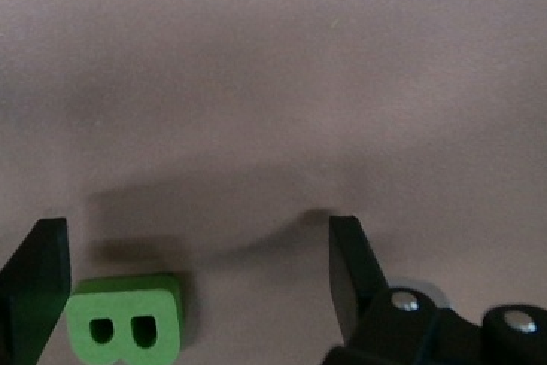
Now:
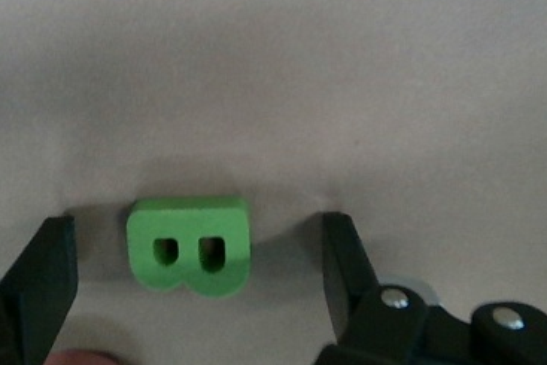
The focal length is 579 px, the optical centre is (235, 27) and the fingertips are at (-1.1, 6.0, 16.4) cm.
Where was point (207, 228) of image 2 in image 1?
[139, 308]
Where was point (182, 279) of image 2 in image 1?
[119, 355]
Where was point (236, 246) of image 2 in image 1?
[165, 324]
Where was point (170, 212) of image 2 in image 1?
[104, 295]
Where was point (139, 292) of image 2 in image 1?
out of view
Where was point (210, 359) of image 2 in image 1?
out of view
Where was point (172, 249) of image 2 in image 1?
[108, 328]
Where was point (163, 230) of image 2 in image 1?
[98, 311]
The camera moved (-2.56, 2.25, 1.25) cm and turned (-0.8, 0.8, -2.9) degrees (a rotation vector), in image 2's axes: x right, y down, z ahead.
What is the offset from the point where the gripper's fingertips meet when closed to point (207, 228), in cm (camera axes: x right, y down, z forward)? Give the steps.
Match in image 1: (139, 308)
Lens distortion: small
Without the rotation = (139, 308) rotated by (0.8, -0.8, 2.9) degrees = (117, 293)
Parallax in x = 117 − 207 = -90 px
Pixels from centre = 117 − 235 = -118 px
Depth = (focal length × move right − pixels from centre × move ahead) ÷ parallax = (579 × (-2.56) − (-118) × 1.25) ÷ (-90) = (-1482.24 − (-147.5)) ÷ (-90) = -1334.74 ÷ (-90) = 14.8 cm
Right of the camera = (x − centre x) × depth ÷ focal length = (207 − 235) × 14.8 ÷ 579 = -0.7 cm
Down from the camera = (y − centre y) × depth ÷ focal length = (228 − 27) × 14.8 ÷ 579 = 5.1 cm
From the fingertips = (right, down, depth) − fingertips = (-0.7, 5.1, 14.8) − (-1.1, 6.0, 16.4) = (0.4, -0.9, -1.6) cm
Between the fingers? yes
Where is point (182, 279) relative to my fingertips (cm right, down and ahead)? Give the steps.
Match in image 1: (119, 355)
Lens distortion: small
Without the rotation = (119, 355) rotated by (0.8, -0.8, 2.9) degrees = (95, 339)
Parallax in x = 95 − 182 = -87 px
Pixels from centre = 95 − 235 = -140 px
Depth = (focal length × move right − pixels from centre × move ahead) ÷ parallax = (579 × (-2.56) − (-140) × 1.25) ÷ (-87) = (-1482.24 − (-175)) ÷ (-87) = -1307.24 ÷ (-87) = 15.0 cm
Right of the camera = (x − centre x) × depth ÷ focal length = (182 − 235) × 15.0 ÷ 579 = -1.4 cm
Down from the camera = (y − centre y) × depth ÷ focal length = (279 − 27) × 15.0 ÷ 579 = 6.5 cm
From the fingertips = (right, down, depth) − fingertips = (-1.4, 6.5, 15.0) − (-1.1, 6.0, 16.4) = (-0.3, 0.5, -1.4) cm
Between the fingers? yes
